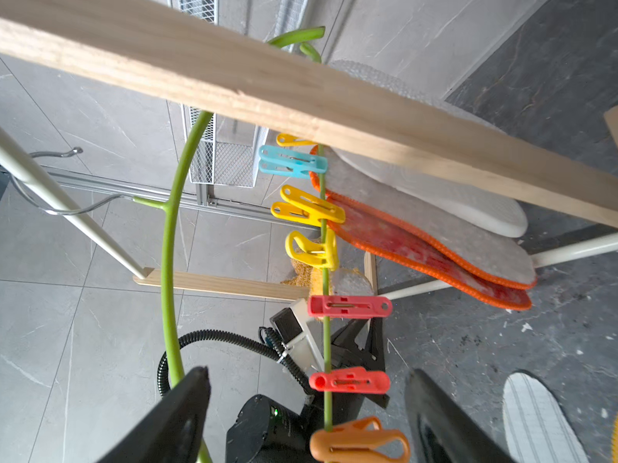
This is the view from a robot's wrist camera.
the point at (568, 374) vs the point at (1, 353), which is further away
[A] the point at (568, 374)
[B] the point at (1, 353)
[B]
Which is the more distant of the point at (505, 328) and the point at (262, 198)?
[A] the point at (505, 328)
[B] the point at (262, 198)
[B]
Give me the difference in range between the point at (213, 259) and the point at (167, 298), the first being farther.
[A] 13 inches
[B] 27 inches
[B]
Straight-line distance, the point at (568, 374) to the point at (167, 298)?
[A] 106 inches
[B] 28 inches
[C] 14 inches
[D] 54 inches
[C]
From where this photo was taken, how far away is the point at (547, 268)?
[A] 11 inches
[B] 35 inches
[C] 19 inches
[A]
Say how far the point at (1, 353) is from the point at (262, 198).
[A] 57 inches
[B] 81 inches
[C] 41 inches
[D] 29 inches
[D]
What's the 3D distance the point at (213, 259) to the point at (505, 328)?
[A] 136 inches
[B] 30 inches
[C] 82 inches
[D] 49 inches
[B]
